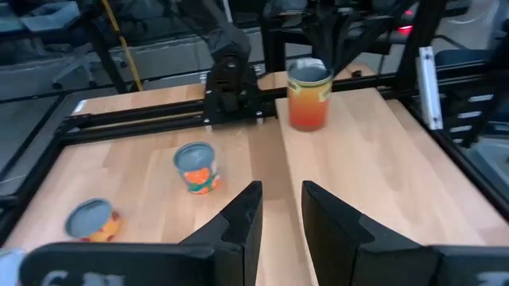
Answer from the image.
object width the short metal cylinder @ <309, 95> (mm) = 64
the short metal cylinder @ <309, 95> distance from lens (mm) = 381
the short metal cylinder @ <309, 95> major axis length (mm) = 113
